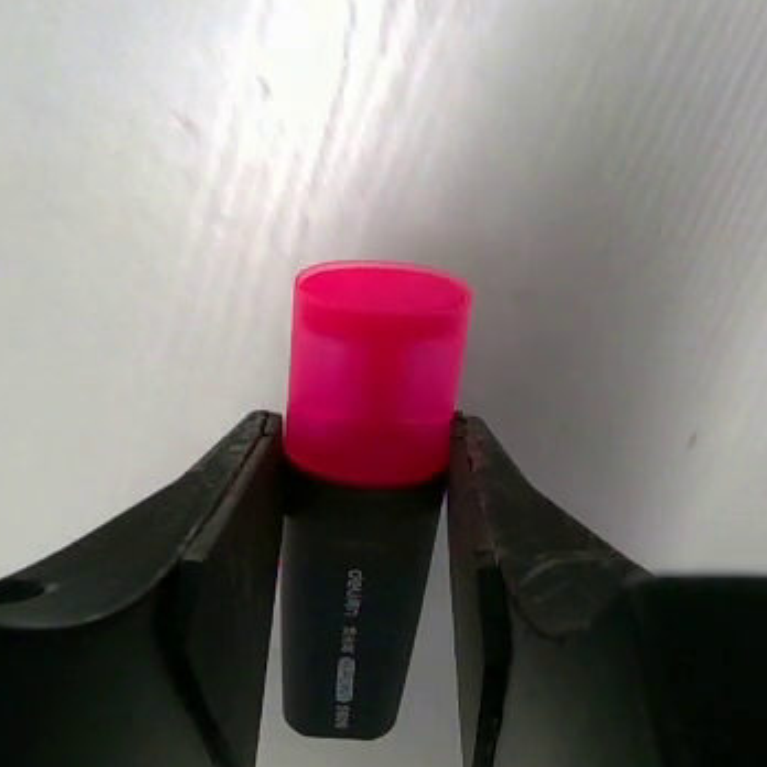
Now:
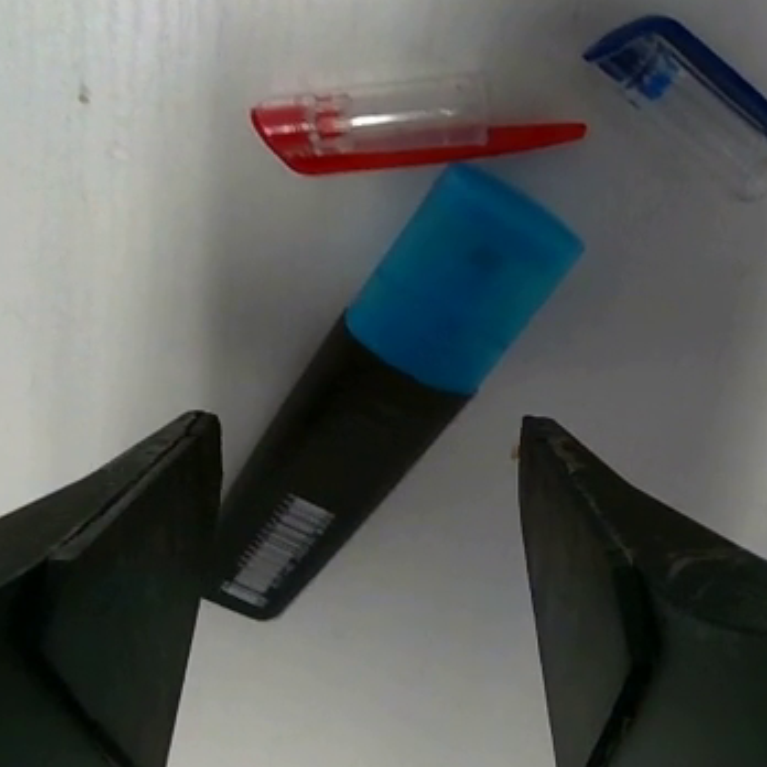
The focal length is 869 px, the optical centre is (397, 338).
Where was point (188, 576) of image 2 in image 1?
on the gripper
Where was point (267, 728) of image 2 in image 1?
out of view
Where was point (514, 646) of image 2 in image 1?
out of view
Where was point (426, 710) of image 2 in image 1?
out of view
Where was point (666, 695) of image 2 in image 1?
on the gripper
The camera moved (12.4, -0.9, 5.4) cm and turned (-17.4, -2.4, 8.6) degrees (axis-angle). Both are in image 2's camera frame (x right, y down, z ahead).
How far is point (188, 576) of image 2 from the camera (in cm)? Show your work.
In image 1: it moves with the camera, so can't triangulate
Depth ≈ 12.9 cm
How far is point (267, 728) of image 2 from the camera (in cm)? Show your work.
In image 1: out of view, so can't triangulate
Depth ≈ 22.0 cm
